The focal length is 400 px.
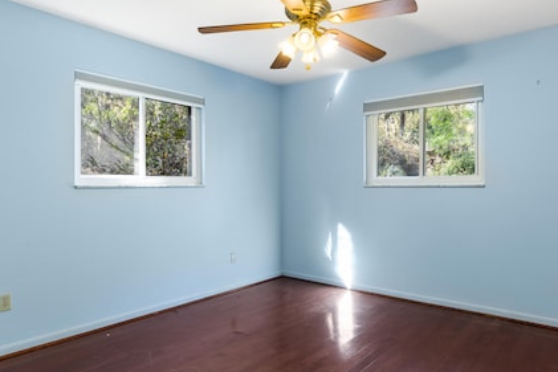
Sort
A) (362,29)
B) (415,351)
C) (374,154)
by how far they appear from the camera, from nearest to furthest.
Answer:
(415,351)
(362,29)
(374,154)

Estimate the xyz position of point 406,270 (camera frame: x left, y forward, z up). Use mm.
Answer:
(-1190, 3684, -790)

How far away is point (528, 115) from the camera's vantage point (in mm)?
3004

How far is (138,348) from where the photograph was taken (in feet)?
8.96

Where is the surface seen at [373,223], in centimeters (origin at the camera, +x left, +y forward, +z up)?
(-94, 394, -37)

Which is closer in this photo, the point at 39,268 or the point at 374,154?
the point at 39,268

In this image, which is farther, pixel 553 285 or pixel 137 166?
pixel 137 166

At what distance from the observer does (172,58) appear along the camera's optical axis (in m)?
3.62

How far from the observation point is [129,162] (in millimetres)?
3407

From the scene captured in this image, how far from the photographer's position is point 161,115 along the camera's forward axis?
3641 mm

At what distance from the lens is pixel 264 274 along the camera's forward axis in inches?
178

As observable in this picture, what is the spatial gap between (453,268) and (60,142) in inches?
127

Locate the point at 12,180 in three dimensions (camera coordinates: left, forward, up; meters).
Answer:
(1.70, 2.68, 0.03)

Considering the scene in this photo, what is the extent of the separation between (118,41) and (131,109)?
20.8 inches

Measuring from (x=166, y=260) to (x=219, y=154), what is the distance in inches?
44.6

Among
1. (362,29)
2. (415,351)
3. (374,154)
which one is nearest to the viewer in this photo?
(415,351)

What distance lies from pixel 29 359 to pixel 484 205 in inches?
134

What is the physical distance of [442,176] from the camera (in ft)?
11.7

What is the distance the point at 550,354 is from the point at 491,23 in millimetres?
2304

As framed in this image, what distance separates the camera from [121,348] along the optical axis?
2.74 metres

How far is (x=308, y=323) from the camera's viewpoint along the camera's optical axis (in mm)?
3119

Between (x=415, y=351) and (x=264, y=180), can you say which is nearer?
(x=415, y=351)

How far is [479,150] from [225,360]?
258cm
